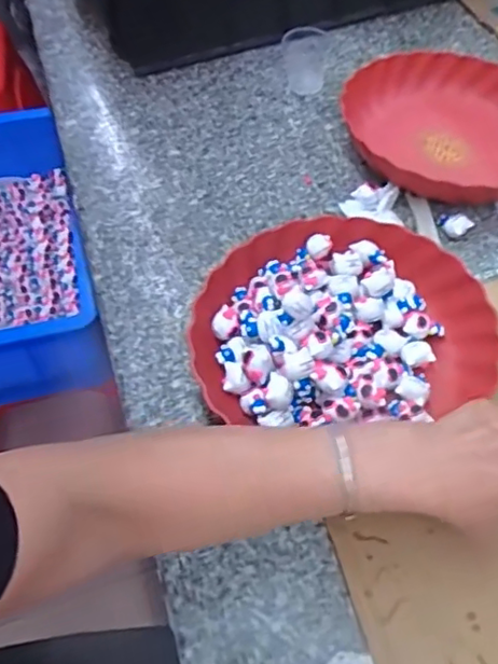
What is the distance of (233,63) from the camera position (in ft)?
2.735

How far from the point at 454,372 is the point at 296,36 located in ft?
1.796

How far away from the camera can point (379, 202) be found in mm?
653

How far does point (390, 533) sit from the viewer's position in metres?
0.472

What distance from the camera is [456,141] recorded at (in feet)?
2.362

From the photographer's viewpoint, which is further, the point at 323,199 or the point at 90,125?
the point at 90,125

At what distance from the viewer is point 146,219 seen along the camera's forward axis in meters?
0.667

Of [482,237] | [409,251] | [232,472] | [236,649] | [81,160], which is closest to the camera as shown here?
[232,472]

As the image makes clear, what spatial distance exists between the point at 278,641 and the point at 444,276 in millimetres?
324

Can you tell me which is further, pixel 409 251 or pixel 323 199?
pixel 323 199

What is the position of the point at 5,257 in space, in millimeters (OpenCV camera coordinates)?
(-345, -108, 934)

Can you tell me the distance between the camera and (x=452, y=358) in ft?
1.789

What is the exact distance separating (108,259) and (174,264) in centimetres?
6.6

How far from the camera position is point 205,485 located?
37.1cm

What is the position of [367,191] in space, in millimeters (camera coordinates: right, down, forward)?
(123, -147, 653)

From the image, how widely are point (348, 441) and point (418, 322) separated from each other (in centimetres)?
19.0

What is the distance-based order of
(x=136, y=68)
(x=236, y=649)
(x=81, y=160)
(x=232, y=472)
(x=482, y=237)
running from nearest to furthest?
(x=232, y=472), (x=236, y=649), (x=482, y=237), (x=81, y=160), (x=136, y=68)

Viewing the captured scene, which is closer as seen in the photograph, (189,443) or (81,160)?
(189,443)

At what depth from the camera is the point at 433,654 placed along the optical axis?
0.423 m

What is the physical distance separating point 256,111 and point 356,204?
208 mm

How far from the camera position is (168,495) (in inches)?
14.42

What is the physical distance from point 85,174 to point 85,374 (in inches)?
9.92

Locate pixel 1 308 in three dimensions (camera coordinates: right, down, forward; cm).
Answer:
(-33.0, -3.3, 88.3)
